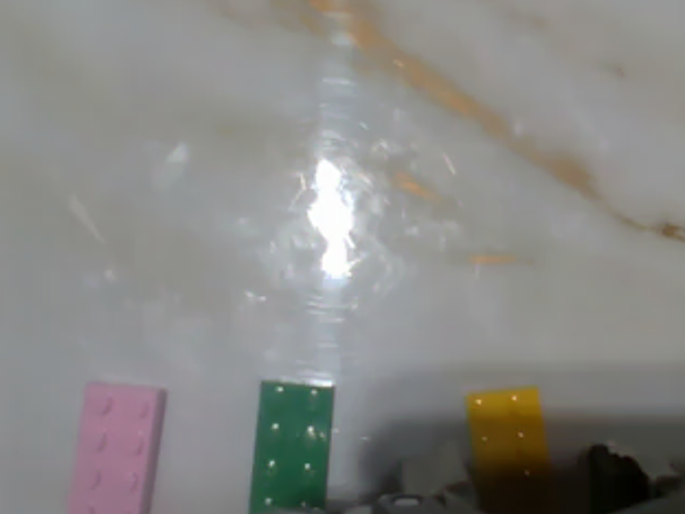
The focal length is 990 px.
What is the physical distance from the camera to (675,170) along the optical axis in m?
0.230

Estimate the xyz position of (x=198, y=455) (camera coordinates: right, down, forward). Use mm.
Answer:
(-33, 45, 226)

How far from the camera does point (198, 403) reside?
22.7 centimetres

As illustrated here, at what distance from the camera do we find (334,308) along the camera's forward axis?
0.228 metres

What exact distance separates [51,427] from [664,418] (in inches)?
5.47

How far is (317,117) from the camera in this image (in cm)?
23.2

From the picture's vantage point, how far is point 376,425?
0.226m

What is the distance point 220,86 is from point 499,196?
70mm

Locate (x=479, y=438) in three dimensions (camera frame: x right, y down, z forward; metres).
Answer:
(0.031, 0.040, 0.222)

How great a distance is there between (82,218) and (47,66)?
3.7 centimetres

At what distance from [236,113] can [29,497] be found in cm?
9.9

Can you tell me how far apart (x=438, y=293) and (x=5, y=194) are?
0.103m

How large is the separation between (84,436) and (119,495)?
0.015 metres

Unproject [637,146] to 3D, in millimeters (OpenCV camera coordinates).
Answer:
(69, -26, 230)

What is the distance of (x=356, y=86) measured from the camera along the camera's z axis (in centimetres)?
23.3

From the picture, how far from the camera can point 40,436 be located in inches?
8.95

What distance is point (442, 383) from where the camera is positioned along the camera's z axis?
226 millimetres

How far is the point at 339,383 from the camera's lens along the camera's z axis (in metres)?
0.227
